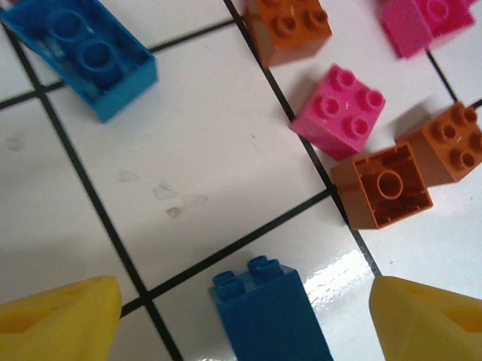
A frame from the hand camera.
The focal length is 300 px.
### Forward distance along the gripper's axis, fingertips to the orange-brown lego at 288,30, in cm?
8.4 cm

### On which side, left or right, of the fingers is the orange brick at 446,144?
right

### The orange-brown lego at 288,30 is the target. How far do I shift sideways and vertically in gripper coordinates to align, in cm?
2.1 cm right, 7.4 cm up

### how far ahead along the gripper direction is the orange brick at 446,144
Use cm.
6.9 cm

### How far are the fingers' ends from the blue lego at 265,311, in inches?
0.6 in

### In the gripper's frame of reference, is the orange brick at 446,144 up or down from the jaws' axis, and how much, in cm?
2.5 cm up

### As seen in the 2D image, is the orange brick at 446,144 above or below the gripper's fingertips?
above

